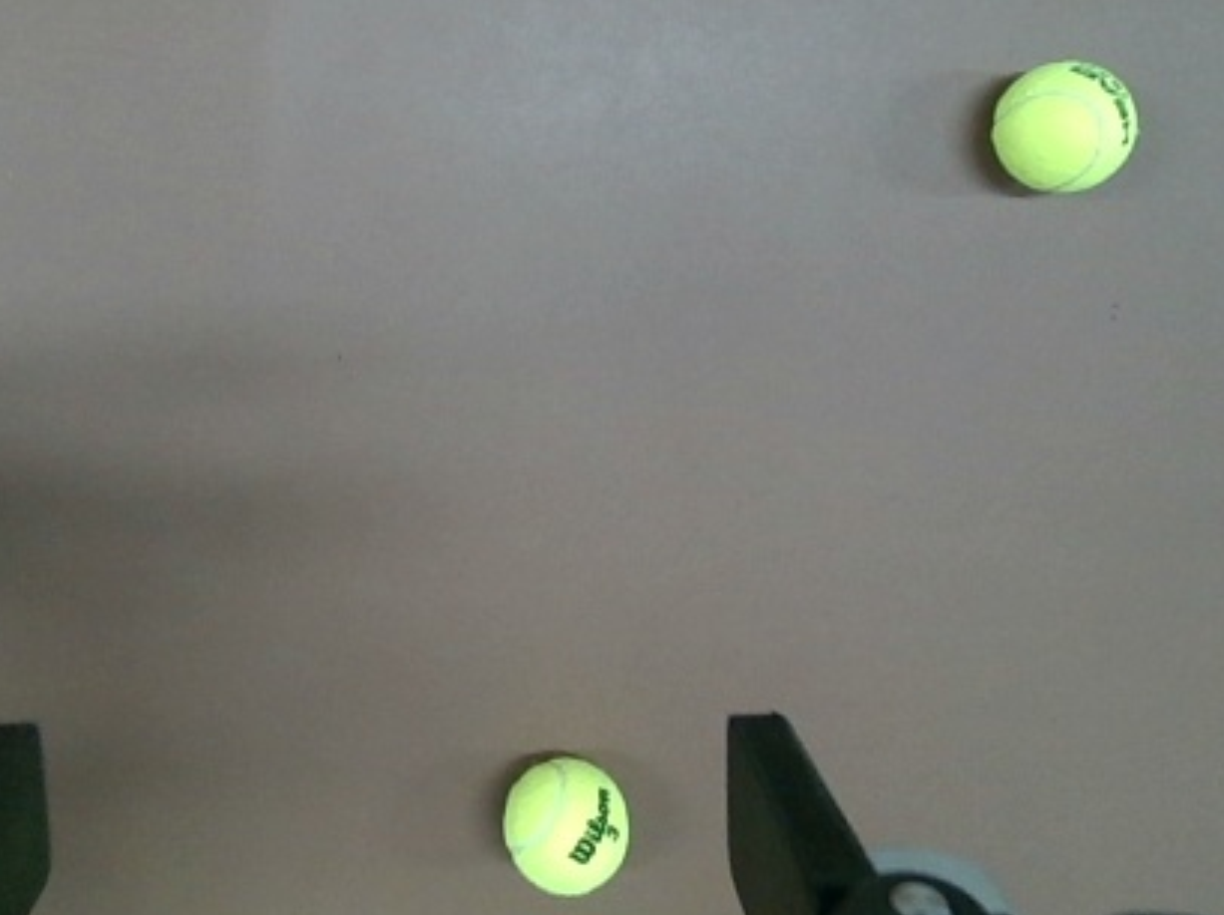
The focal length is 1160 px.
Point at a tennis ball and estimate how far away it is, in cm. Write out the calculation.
Pixel: (1066, 115)
Endpoints: (1018, 79), (1111, 173)
Span in pixels = sqrt((1111 - 1018)^2 + (173 - 79)^2) = 132 px
Real span: about 6.5 cm
Depth = focal length * real span / span in pixels = 1160 * 6.5 / 132 = 57.1 cm
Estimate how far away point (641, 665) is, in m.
0.65
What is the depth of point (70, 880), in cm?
65.9
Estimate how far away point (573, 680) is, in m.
0.65
